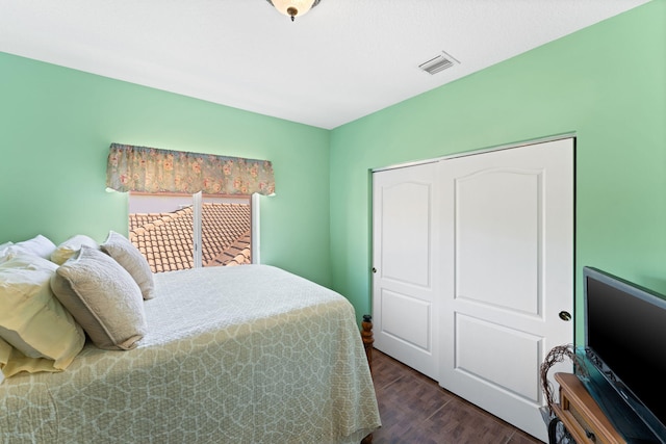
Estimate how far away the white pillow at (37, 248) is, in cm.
156.2
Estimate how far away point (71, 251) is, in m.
1.444
